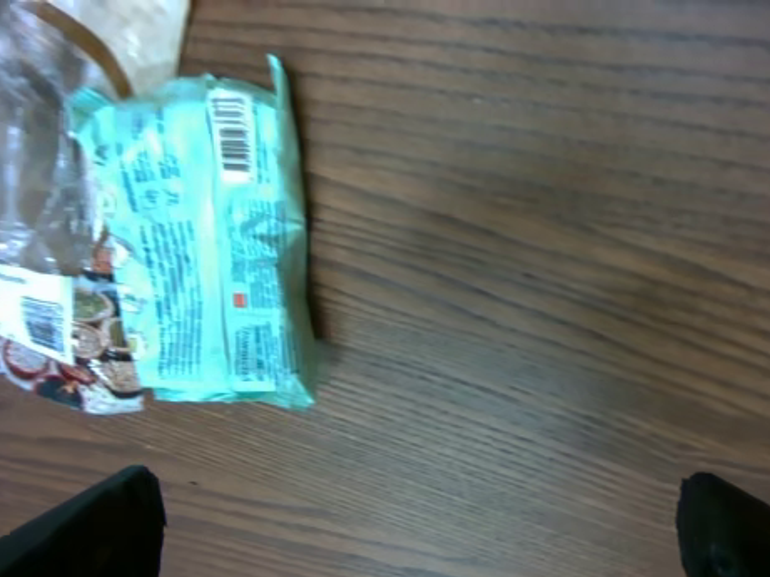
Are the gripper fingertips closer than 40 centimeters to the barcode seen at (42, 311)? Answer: Yes
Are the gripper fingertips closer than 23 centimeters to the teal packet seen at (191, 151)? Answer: Yes
